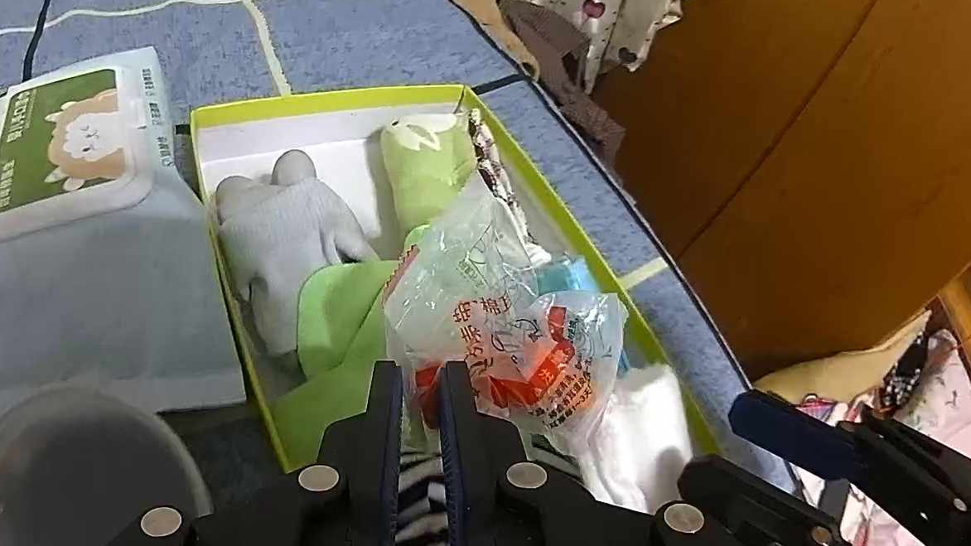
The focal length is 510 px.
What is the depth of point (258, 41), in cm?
31.4
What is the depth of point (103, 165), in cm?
13.5
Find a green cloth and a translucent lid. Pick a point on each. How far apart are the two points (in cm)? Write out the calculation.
Green cloth: at (428, 157), depth ≈ 23.4 cm
Translucent lid: at (70, 467), depth ≈ 9.7 cm
Offset across the image ≈ 13.4 cm
Depth offset = 23.4 - 9.7 = 13.7 cm
Straight-line distance = √(offset across the image² + depth offset²) = √(13.4² + 13.7²) = 19.2 cm
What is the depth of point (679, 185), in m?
0.93
